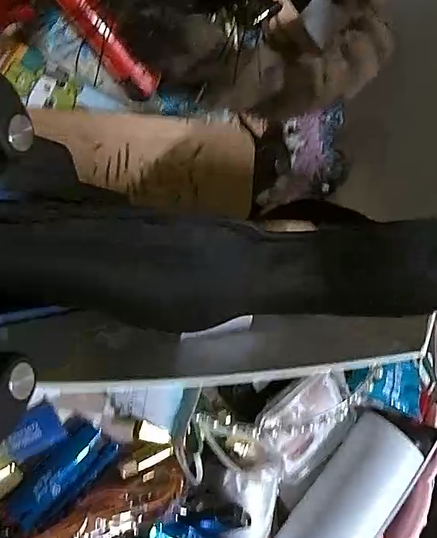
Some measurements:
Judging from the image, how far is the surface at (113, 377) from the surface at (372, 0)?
22.2 centimeters
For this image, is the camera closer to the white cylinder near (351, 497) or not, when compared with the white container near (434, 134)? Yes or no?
no
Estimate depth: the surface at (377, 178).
23.9 centimeters
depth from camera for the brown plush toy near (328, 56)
18.9 centimeters
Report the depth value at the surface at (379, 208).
23.8 centimeters
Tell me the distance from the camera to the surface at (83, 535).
23.5 centimeters
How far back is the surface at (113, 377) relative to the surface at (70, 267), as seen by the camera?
5.6 centimeters
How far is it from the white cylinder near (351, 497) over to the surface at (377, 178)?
20.4 centimeters
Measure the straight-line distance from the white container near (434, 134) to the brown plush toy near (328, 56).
6.9 centimeters
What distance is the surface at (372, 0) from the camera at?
21.3 centimeters
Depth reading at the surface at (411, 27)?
21.7 centimeters
